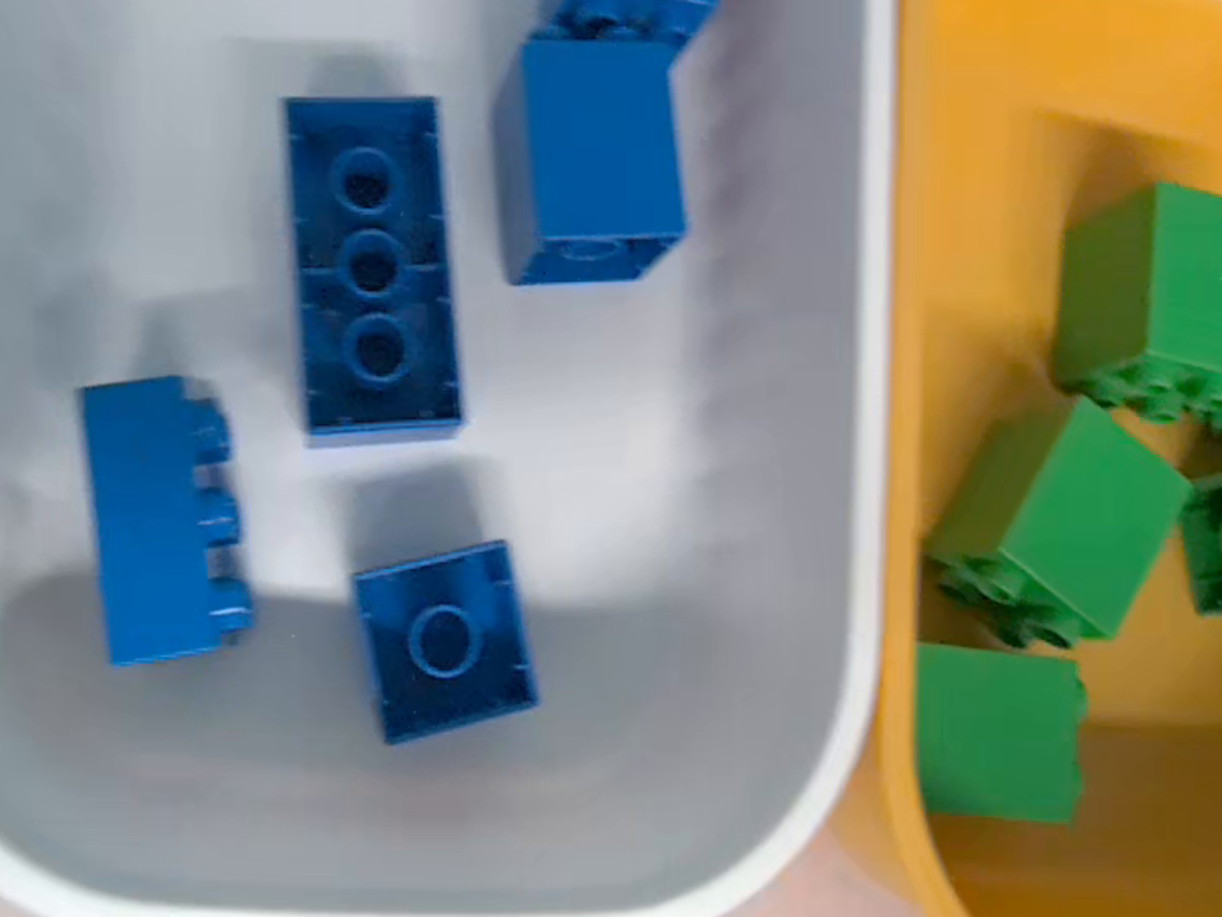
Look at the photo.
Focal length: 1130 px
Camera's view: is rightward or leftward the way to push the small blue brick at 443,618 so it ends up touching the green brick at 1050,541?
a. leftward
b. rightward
b
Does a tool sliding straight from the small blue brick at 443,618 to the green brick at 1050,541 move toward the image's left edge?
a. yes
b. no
b
